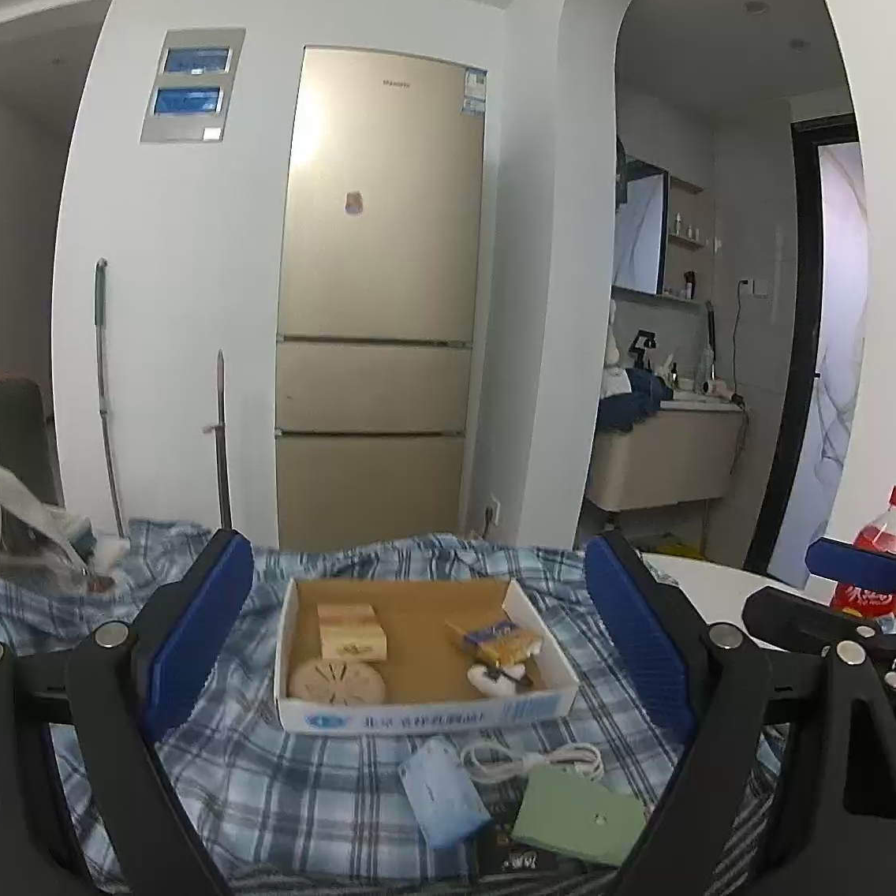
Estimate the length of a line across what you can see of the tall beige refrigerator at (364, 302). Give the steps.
Physical size ≈ 51.6 cm
Edge pixels: (280, 297), (473, 309)
Size in the image = √((473 - 280)² + (309 - 297)²) = 193 px
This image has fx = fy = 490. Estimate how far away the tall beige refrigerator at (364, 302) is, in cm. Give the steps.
Distance from the camera = focal length × physical size / size in the image = 490 × 51.6 / 193 = 131.0 cm
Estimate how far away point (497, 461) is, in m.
1.774
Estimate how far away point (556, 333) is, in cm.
147.2
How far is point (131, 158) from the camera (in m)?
1.400
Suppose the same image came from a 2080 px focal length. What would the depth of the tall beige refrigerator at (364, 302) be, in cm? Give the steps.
Distance from the camera = focal length × physical size / size in the image = 2080 × 51.6 / 193 = 556.1 cm
